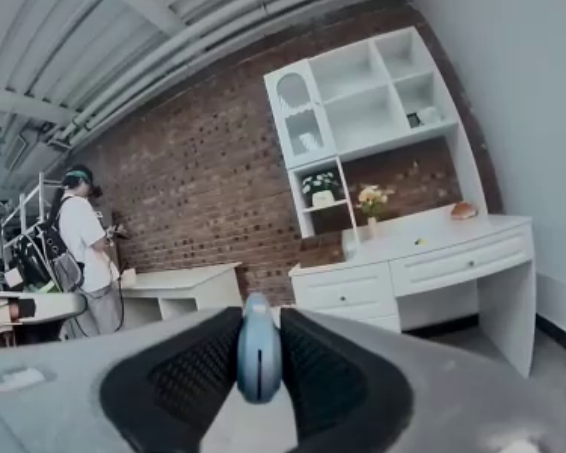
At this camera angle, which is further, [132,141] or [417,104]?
[132,141]

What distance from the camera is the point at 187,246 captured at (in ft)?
6.189

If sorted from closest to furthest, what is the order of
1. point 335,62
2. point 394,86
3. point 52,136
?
1. point 394,86
2. point 335,62
3. point 52,136

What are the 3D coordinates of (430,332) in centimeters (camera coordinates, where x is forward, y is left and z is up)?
(133.4, -96.7, -71.5)

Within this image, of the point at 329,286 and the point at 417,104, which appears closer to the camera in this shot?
the point at 329,286

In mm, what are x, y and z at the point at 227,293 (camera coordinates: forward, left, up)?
(1509, 372, -463)

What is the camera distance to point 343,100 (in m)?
1.182

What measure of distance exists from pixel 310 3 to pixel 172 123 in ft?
5.270

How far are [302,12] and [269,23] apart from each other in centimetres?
28.2

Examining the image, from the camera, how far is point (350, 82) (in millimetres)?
1335

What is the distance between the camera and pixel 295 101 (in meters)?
1.222

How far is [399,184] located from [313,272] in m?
0.906

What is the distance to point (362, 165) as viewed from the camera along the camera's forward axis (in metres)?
1.445

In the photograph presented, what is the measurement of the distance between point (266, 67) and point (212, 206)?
1.246m

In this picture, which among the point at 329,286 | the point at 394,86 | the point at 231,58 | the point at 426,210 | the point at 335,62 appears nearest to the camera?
the point at 329,286

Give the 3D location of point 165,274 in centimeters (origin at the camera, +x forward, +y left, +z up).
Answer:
(173.4, 95.8, -41.5)

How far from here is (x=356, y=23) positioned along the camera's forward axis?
1.337 m

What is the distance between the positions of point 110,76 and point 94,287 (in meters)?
2.306

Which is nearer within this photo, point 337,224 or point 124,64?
point 337,224

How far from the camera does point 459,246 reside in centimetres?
75.6

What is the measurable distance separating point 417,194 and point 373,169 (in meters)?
0.325

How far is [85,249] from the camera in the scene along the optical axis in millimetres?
965

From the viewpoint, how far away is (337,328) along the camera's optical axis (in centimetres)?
8.8
